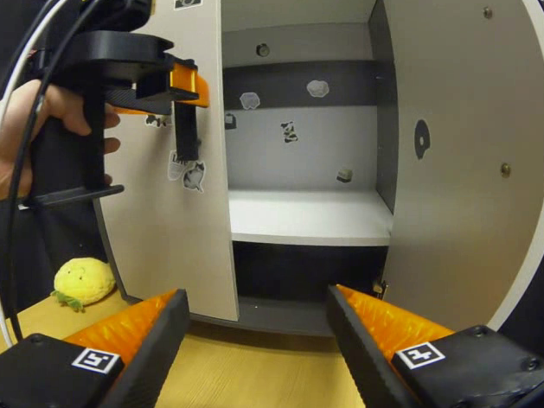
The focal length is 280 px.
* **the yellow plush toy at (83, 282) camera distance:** 49.1 cm
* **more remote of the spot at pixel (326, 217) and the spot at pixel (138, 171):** the spot at pixel (326, 217)
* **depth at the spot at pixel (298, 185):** 60.8 cm
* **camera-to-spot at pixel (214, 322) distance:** 43.3 cm
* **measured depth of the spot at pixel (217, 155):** 29.6 cm
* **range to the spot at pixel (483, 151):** 12.5 cm
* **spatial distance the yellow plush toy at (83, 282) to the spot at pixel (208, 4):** 63.4 cm
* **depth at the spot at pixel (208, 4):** 23.0 cm
